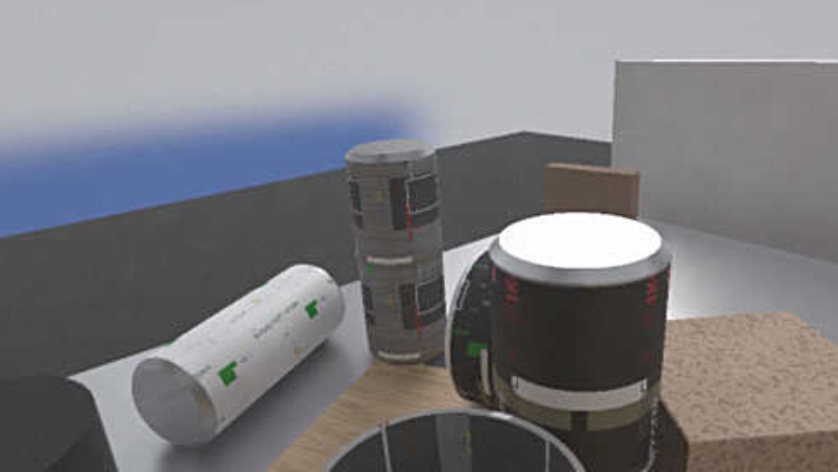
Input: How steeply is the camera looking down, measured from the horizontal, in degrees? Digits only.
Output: 19
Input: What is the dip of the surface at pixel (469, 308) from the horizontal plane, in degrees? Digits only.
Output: 51
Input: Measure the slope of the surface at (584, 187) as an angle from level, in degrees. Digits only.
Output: 90
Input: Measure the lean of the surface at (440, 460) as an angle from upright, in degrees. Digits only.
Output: 4
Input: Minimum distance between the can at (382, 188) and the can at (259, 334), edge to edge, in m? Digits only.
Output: 0.020
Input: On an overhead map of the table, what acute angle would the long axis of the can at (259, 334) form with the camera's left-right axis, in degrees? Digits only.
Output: 66
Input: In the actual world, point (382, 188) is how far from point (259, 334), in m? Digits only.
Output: 0.106
